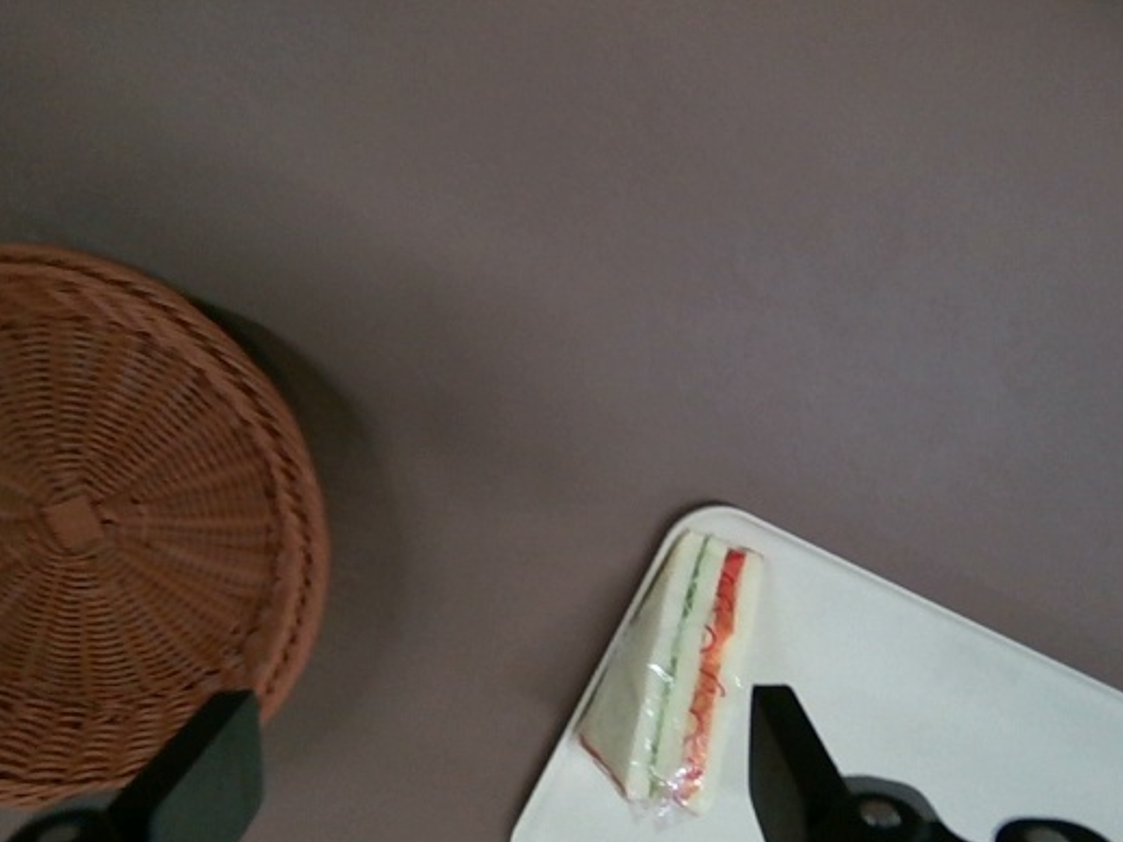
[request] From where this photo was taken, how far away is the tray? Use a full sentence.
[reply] The image puts the tray at a depth of 49.9 centimeters.
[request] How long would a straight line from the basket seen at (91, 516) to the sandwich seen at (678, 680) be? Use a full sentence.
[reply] The distance of the basket from the sandwich is about 32.8 centimeters.
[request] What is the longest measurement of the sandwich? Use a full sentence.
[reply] The maximum extent of the sandwich is roughly 14.5 centimeters.
